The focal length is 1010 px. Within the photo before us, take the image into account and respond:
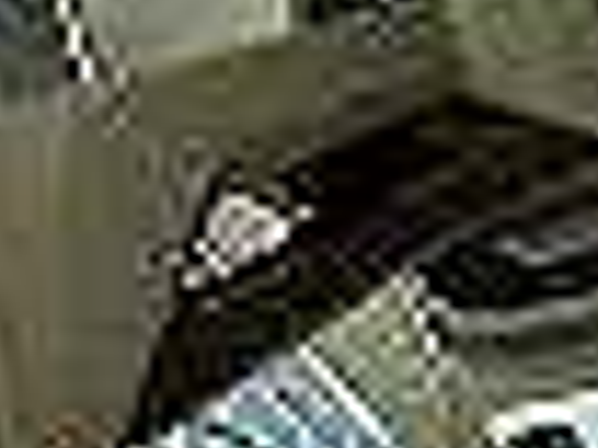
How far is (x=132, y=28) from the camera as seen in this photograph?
2.154ft

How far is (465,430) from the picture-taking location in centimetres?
55.5

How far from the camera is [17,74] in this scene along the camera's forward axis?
48.12 inches

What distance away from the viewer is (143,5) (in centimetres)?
64.5

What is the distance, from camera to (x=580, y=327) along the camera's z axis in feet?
1.630

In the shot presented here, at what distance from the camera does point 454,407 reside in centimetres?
55.6
